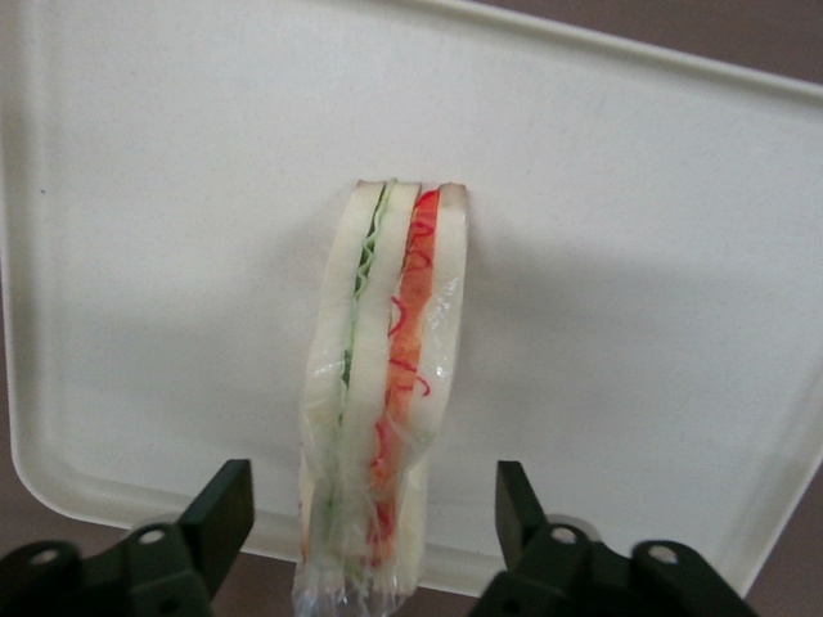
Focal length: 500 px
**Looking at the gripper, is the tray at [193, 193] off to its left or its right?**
left

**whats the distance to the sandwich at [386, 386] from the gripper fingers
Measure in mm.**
32 millimeters

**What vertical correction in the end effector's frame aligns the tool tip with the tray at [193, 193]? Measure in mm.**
up by 95 millimeters

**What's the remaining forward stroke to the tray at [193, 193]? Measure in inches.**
2.6 inches

